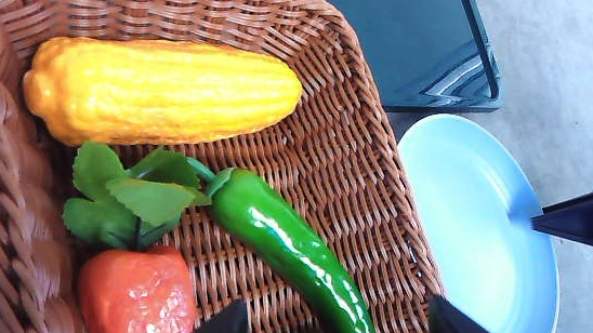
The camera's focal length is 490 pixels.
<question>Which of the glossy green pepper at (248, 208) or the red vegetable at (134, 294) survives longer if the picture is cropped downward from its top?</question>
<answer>the red vegetable</answer>
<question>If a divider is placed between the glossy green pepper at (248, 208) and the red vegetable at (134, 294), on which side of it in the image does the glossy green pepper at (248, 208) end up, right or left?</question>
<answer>right</answer>
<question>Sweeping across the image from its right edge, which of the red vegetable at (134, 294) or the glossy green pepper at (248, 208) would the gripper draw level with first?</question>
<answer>the glossy green pepper</answer>
